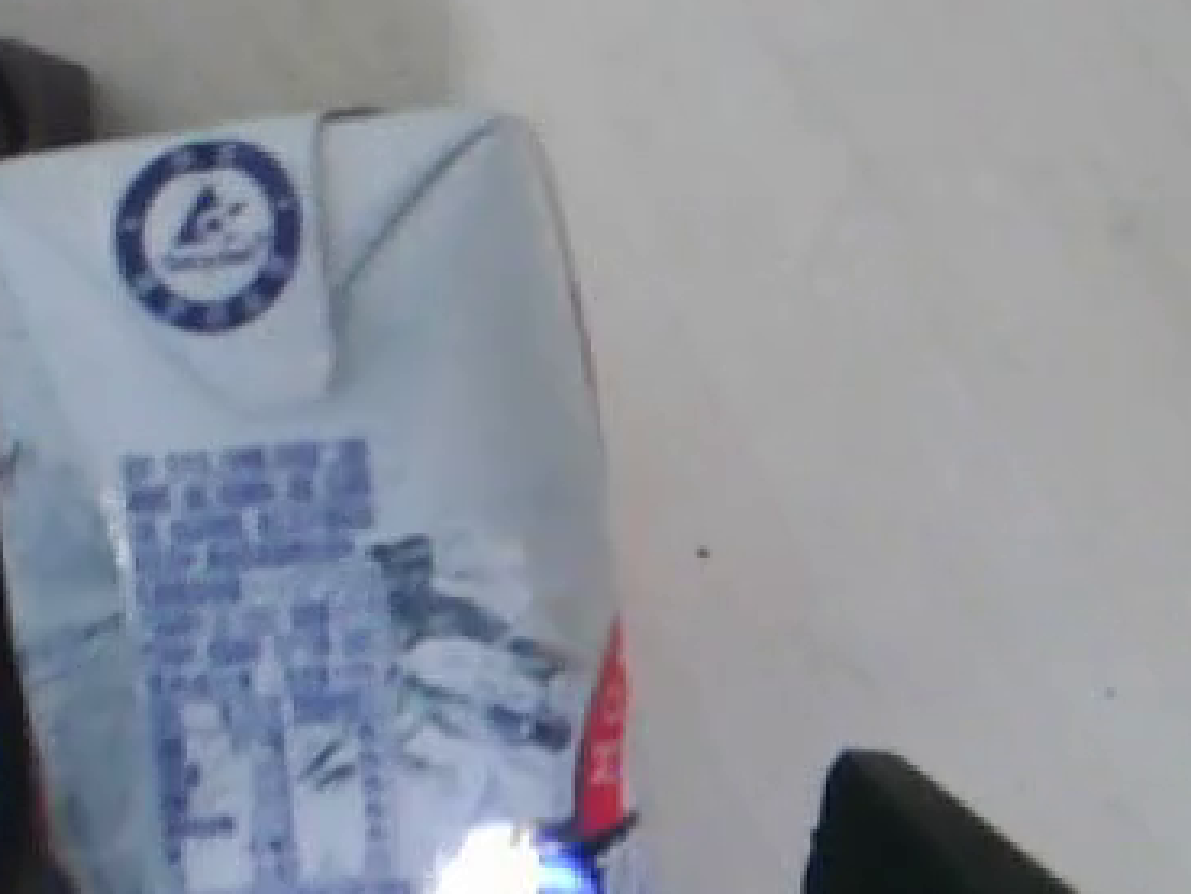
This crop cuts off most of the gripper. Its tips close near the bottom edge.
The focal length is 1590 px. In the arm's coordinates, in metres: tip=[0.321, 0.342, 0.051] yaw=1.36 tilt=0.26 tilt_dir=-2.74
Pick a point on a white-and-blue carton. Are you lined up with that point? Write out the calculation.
White-and-blue carton: pixel (311, 705)
Where the gripper would land: (381, 845)
Error right in the image ≈ -0.005 m
Error up in the image ≈ 0.010 m
Image right, in the arm's axes = (cos(yaw), sin(yaw)) = (cos(1.36), sin(1.36)) = (0.209, 0.978)
Image up, in the arm's axes = (-sin(yaw), cos(yaw)) = (-0.978, 0.209)
Move = error right × image right + error up × image up = -0.005 × (0.209, 0.978) + 0.010 × (-0.978, 0.209) = (-0.011, -0.003) m
Target = tip + move = (0.321, 0.342) + (-0.011, -0.003) = (0.310, 0.339) m
Length of the move = √((-0.011)² + (-0.003)²) = 0.011 m
Lined up (within 0.02 m)? 0.011 < 0.02, so yes
